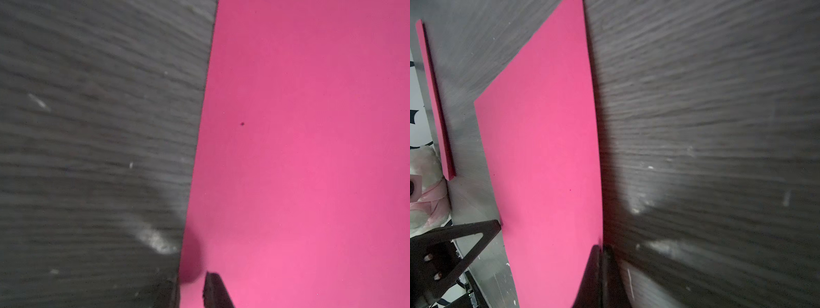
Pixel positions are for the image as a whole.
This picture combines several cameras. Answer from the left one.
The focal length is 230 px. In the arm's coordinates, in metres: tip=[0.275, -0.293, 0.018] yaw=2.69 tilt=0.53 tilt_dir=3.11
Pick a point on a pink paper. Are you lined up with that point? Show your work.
Pink paper: pixel (318, 136)
Where the gripper would land: (187, 288)
Gap right in the picture ≈ 0.066 m
Gap up in the picture ≈ 0.054 m
Picture right, in the arm's axes = (cos(yaw), sin(yaw)) = (cos(2.69), sin(2.69)) = (-0.900, 0.436)
Picture up, in the arm's axes = (-sin(yaw), cos(yaw)) = (-0.436, -0.900)
Move = gap right × picture right + gap up × picture up = 0.066 × (-0.900, 0.436) + 0.054 × (-0.436, -0.900) = (-0.083, -0.020) m
New position = tip + move = (0.275, -0.293) + (-0.083, -0.020) = (0.192, -0.313) m
Distance to move = √((-0.083)² + (-0.020)²) = 0.085 m
Lined up (within 0.02 m)? 0.085 ≥ 0.02, so no
